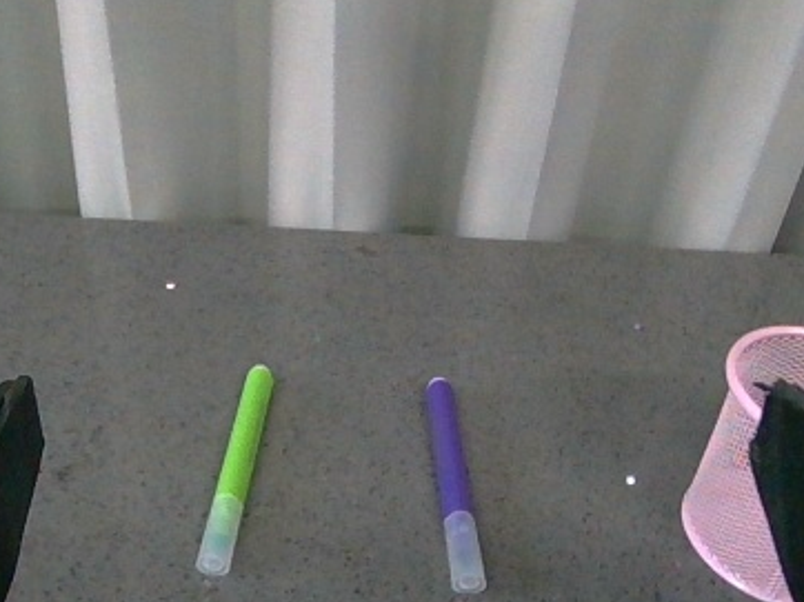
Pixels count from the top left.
fingers to the purple pen how far
(in m) Format: JSON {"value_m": 0.365}
